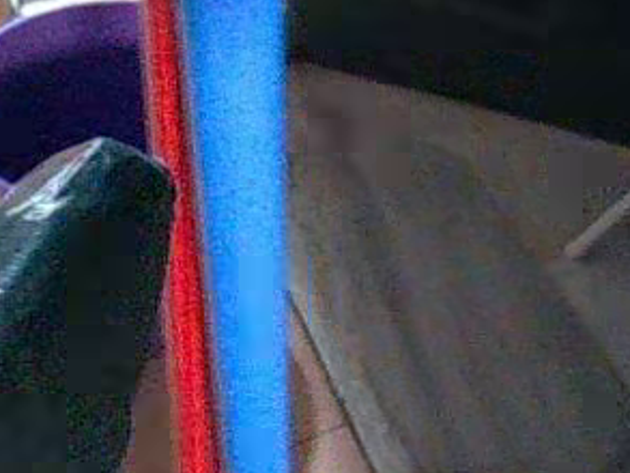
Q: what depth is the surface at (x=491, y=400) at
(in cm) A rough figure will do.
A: Approx. 94 cm.
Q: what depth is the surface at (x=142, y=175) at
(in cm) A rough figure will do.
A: Approx. 10 cm.
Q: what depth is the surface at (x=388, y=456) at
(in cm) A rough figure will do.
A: Approx. 90 cm.
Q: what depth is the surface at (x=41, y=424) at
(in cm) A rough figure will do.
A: Approx. 7 cm.
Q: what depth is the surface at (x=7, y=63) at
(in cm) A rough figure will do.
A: Approx. 83 cm.
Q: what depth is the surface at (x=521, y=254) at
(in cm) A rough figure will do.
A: Approx. 106 cm.
